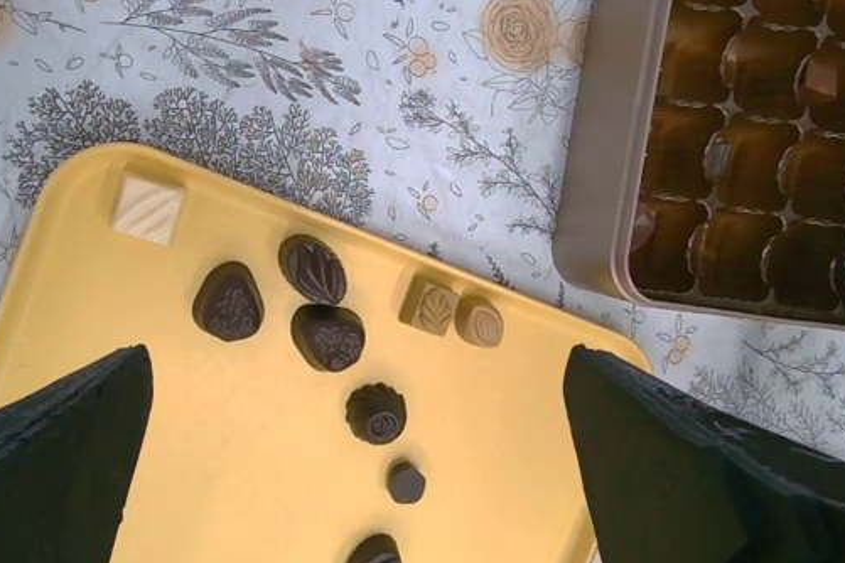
Input: Fingertips to the chocolate at [228, 309], what's the distance?
Output: 17.0cm
Input: I need to know whether the yellow tray at [257, 499] is less than 30cm from the hand's fingertips. True or false?
Output: true
Input: So is the brown compartment box at [844, 10] left of the fingers, or right of them?
Output: right
Input: How far ahead along the tool axis is the brown compartment box at [844, 10] from the TCP?
Output: 23.7cm
